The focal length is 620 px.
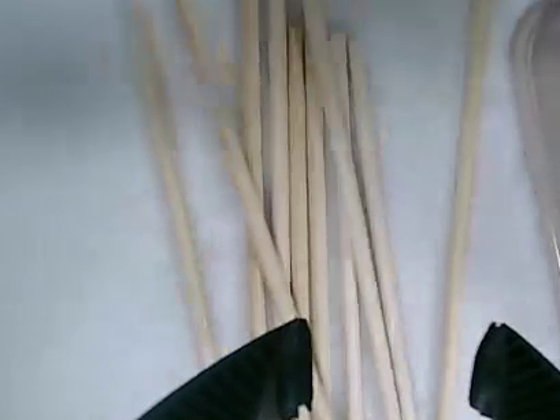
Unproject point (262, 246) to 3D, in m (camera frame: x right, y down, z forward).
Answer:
(-0.006, 0.012, 0.200)

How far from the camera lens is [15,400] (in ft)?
0.665

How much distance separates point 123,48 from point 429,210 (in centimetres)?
10.6

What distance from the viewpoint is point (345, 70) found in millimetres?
192

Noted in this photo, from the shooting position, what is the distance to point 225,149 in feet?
0.638

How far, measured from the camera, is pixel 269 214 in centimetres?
19.9

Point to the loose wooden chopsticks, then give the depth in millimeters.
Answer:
(301,225), 200 millimeters

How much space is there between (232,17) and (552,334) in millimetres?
152

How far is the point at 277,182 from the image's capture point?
19.7 centimetres

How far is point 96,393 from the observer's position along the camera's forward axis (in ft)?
0.674

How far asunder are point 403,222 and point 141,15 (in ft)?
0.332

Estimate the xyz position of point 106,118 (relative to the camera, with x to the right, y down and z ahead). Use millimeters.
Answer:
(-51, -27, 191)

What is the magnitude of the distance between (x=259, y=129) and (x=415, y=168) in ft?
0.170

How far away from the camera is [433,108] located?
196 mm

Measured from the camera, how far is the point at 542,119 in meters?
0.194
